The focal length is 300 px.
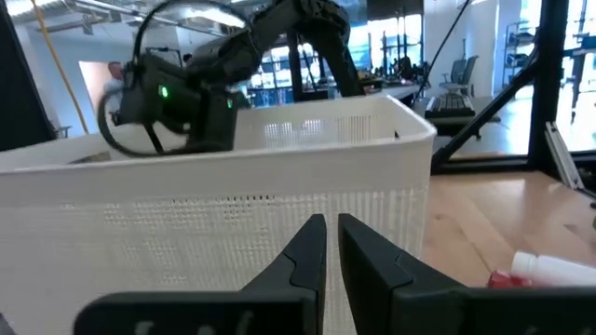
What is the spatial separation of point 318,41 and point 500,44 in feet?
14.120

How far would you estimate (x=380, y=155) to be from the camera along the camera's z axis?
0.142m

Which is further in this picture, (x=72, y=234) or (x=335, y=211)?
(x=72, y=234)

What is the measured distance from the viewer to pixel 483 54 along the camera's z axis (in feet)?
12.814

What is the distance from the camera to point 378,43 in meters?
4.234

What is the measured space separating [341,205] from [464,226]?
39.9 centimetres

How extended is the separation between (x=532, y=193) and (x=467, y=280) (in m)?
0.310

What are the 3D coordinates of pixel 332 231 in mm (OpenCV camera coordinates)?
(17, 32, 161)

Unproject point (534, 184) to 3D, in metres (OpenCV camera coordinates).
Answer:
(0.455, 0.028, 0.581)

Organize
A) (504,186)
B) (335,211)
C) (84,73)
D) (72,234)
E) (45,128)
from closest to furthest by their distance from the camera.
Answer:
(335,211), (72,234), (504,186), (45,128), (84,73)

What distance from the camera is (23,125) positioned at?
1673 mm

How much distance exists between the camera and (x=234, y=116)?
1.225 ft

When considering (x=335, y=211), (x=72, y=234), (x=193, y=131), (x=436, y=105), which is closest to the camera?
(x=335, y=211)

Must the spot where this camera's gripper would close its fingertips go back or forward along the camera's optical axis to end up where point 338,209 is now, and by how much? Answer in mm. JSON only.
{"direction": "forward", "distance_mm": 46}

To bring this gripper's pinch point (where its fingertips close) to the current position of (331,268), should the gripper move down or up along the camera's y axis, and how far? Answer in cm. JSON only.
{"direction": "down", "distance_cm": 3.6}

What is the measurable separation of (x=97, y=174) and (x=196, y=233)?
0.213 feet

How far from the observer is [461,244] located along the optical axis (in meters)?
0.427

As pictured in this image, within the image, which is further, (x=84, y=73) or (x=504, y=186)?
(x=84, y=73)

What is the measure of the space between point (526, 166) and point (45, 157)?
831mm

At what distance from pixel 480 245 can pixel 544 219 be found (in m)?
0.136

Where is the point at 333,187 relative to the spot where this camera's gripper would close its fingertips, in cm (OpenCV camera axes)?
(0.7, -1.1, 4.2)

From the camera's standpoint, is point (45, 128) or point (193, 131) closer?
point (193, 131)

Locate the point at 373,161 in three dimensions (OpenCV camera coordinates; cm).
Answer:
(3.5, -0.4, 14.3)

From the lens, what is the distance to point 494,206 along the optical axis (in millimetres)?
519

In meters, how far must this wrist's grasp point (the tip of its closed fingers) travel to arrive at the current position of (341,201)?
0.045

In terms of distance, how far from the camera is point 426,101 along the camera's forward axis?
4.094ft

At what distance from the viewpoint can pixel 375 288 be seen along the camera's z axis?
2.67 inches
